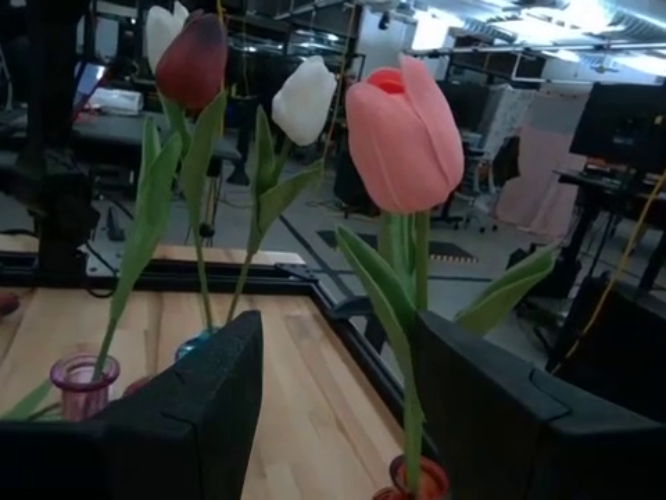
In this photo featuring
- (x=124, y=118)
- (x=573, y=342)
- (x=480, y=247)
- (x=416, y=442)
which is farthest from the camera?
(x=480, y=247)

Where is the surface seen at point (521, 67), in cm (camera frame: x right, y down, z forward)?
(207.2, -202.5, 515.3)

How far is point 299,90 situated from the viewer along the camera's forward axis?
23.8cm

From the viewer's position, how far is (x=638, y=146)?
2.414 meters

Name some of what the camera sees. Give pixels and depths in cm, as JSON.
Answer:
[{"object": "dark red tulip", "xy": [192, 61], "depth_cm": 21.0}]

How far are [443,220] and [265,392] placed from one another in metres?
4.726

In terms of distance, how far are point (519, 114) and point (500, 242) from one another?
4.724ft

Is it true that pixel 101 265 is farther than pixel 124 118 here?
No

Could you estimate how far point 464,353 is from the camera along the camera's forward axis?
0.083m

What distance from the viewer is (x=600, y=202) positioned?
2.821 m

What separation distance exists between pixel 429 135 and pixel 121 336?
1.551 ft

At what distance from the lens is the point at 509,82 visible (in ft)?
16.735

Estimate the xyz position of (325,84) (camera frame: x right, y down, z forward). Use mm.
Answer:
(-5, -88, 240)

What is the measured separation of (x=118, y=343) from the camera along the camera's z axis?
0.487 m

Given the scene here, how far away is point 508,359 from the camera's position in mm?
81

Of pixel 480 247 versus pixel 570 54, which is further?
pixel 570 54

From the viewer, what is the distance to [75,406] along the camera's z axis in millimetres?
232

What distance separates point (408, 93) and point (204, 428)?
0.111m
